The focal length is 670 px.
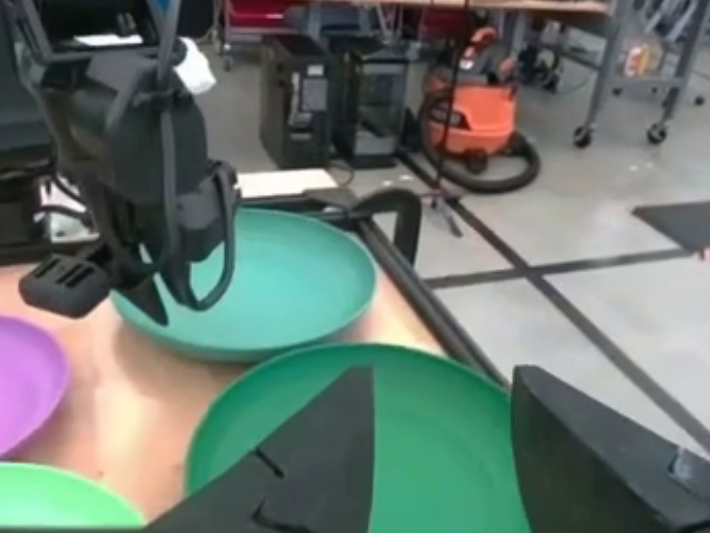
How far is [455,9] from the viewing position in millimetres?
3360

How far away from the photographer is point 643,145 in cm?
384.5

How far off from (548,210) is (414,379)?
8.565ft

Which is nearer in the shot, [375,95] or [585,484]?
[585,484]

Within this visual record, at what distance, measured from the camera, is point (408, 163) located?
3266 mm

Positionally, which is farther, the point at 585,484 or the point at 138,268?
the point at 138,268

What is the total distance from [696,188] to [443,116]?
137.5 cm

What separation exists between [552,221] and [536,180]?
0.443 meters

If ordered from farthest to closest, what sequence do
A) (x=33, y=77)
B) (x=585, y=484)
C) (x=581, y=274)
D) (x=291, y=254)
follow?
(x=581, y=274) → (x=291, y=254) → (x=33, y=77) → (x=585, y=484)

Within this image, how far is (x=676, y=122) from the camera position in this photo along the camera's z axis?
168.67 inches

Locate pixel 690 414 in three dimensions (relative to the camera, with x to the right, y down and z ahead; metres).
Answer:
(0.960, 0.424, 1.856)

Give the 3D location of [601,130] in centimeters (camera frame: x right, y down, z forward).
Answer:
(150.3, -82.6, 400.3)

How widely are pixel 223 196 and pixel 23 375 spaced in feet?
0.757

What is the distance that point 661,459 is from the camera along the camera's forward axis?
0.070 metres

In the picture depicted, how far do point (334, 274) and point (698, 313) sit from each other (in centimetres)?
208.0

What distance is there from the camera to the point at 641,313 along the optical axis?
2300 millimetres

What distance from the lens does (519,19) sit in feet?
11.383

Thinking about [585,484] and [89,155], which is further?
[89,155]

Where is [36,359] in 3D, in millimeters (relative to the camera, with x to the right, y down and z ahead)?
(-254, 74, 534)

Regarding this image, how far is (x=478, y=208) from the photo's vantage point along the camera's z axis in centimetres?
294.2

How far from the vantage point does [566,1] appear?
11.053 feet

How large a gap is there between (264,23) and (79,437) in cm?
377.4

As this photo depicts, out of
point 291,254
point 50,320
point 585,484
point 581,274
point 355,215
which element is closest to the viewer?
point 585,484
